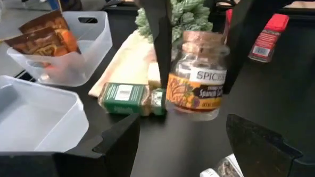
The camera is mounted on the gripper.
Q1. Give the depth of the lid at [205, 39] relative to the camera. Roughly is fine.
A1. 0.11 metres

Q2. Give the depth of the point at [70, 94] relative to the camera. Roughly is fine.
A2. 0.26 metres

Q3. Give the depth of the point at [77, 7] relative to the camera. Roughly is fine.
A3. 2.68 metres

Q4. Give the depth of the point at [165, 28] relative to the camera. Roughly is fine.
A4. 0.12 metres

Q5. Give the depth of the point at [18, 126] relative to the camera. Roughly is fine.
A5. 0.31 metres

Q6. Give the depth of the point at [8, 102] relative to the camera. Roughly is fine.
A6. 0.33 metres

